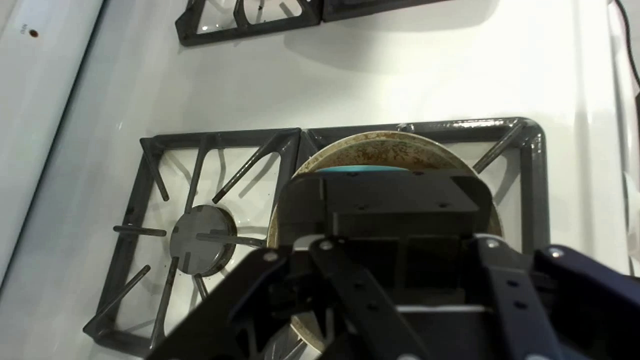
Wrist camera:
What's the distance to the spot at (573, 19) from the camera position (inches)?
12.9 in

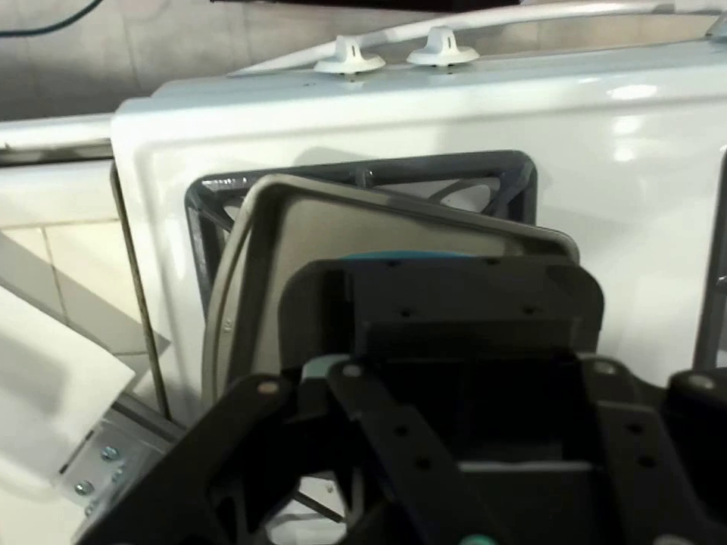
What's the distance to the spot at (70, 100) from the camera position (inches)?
51.1 in

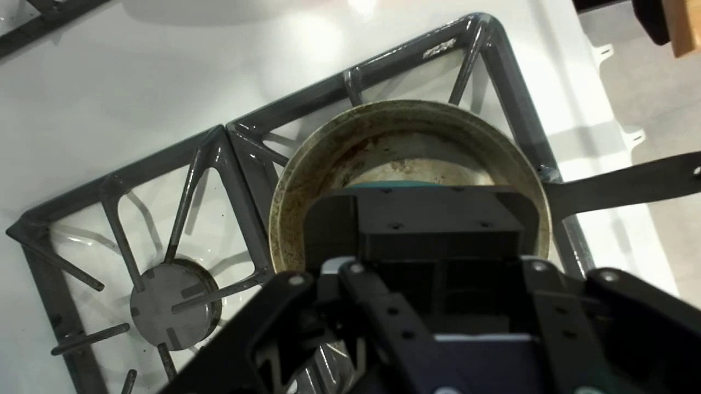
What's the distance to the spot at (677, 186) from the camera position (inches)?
8.6 in

